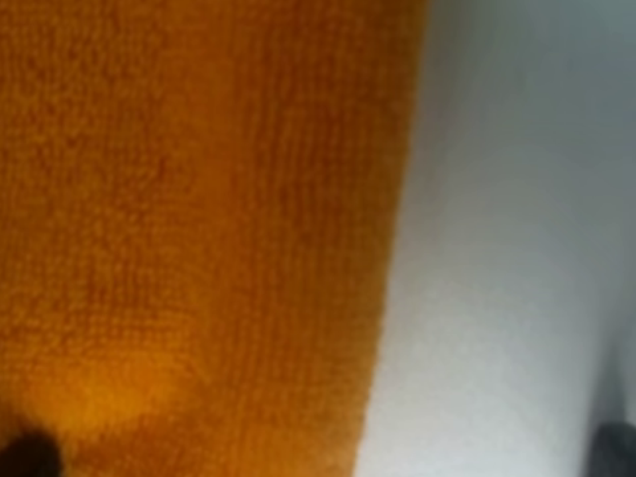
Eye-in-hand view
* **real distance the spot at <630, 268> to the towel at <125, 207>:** 2.7 in
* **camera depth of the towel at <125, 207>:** 4.2 in
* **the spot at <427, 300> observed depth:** 4.4 in
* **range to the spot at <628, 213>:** 4.2 in
